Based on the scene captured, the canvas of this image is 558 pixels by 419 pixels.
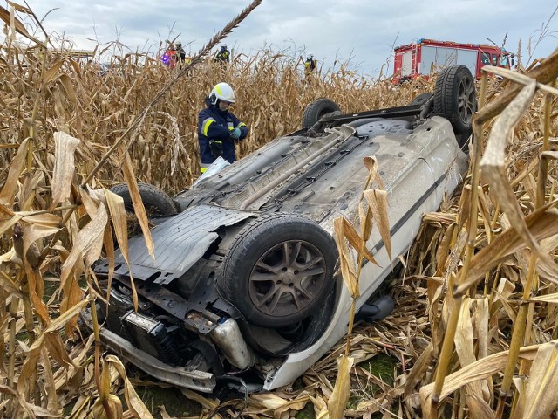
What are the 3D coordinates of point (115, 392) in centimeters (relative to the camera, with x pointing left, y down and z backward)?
(99, 111, -269)

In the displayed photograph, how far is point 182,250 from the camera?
2.66 m

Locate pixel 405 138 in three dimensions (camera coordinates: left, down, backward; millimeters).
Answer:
(-1089, -610, -3814)

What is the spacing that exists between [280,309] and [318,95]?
16.6 feet

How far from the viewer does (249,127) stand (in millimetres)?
6273

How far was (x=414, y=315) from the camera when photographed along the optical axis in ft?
10.7

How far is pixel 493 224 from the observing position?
1837 mm

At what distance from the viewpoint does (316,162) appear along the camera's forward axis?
149 inches

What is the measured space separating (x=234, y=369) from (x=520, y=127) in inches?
125

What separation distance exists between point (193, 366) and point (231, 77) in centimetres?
473

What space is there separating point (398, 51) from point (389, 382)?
15.9 meters

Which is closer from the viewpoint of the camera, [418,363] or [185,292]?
[418,363]

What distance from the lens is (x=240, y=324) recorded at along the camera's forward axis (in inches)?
94.3

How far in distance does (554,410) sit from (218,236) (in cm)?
196

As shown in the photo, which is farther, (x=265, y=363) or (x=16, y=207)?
(x=265, y=363)

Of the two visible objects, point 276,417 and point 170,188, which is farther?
point 170,188

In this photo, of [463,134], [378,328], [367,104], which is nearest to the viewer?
[378,328]

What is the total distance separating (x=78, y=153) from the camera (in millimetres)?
2156

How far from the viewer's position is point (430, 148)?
12.4 feet

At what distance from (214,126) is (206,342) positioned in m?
2.95

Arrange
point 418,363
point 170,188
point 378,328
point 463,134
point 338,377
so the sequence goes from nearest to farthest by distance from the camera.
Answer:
1. point 338,377
2. point 418,363
3. point 378,328
4. point 463,134
5. point 170,188

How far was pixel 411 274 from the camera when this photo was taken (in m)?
3.66

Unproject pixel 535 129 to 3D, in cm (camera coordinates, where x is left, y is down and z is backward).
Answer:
(-214, -66, -370)
